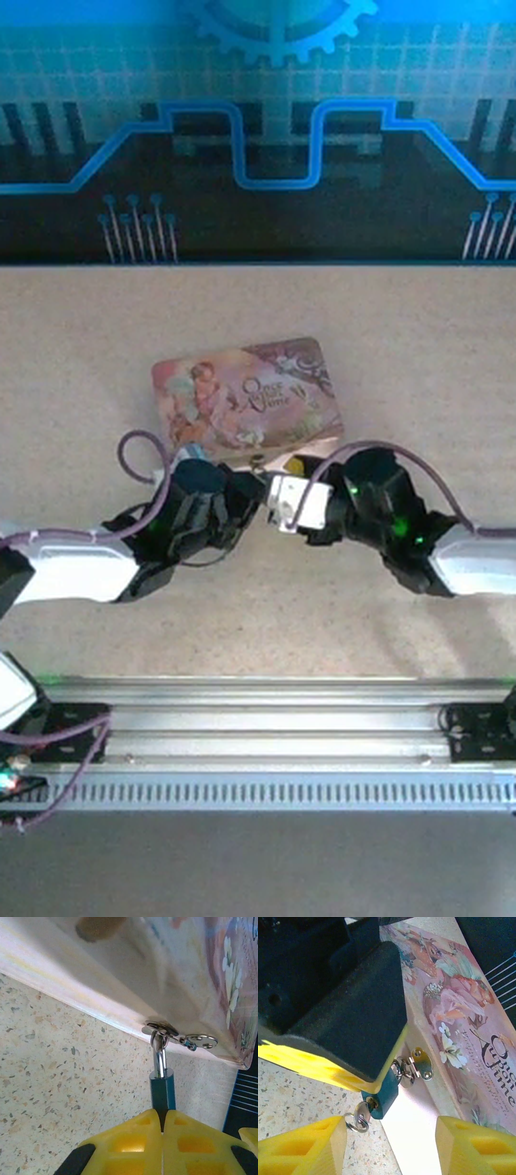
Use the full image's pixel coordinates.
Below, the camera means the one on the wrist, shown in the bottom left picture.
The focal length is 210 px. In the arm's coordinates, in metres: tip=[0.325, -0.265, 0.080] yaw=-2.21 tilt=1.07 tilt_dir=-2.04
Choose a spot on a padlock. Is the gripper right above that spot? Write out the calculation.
Padlock: at (163, 1091)
Going straight down, the gripper lands at: (64, 1085)
Offset right in the picture ≈ 0.001 m
Offset up in the picture ≈ 0.015 m, after correcting for the viewing angle (in raw pixels, the point is below the landing spot)
Picture right, in the arm's axes = (cos(yaw), sin(yaw)) = (cos(-2.21), sin(-2.21)) = (-0.597, -0.803)
Picture up, in the arm's axes = (-sin(yaw), cos(yaw)) = (0.803, -0.597)
Move = offset right × picture right + offset up × picture up = 0.001 × (-0.597, -0.803) + 0.015 × (0.803, -0.597) = (0.011, -0.010) m
New position = tip + move = (0.325, -0.265) + (0.011, -0.010) = (0.336, -0.275) m
Distance to move = √(0.011² + (-0.010)²) = 0.015 m
Lined up (within 0.02 m)? 0.015 < 0.02, so yes
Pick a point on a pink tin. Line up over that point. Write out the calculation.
Pink tin: at (149, 965)
Going straight down, the gripper lands at: (64, 1085)
Offset right in the picture ≈ -0.023 m, after correcting for the viewing angle (in raw pixels, the point is right of the landing spot)
Offset up in the picture ≈ 0.064 m
Picture right, in the arm's axes = (cos(yaw), sin(yaw)) = (cos(-2.21), sin(-2.21)) = (-0.597, -0.803)
Picture up, in the arm's axes = (-sin(yaw), cos(yaw)) = (0.803, -0.597)
Move = offset right × picture right + offset up × picture up = -0.023 × (-0.597, -0.803) + 0.064 × (0.803, -0.597) = (0.065, -0.020) m
New position = tip + move = (0.325, -0.265) + (0.065, -0.020) = (0.390, -0.285) m
Distance to move = √(0.065² + (-0.020)²) = 0.068 m
Lined up before moving (within 0.02 m)? 0.068 ≥ 0.02, so no
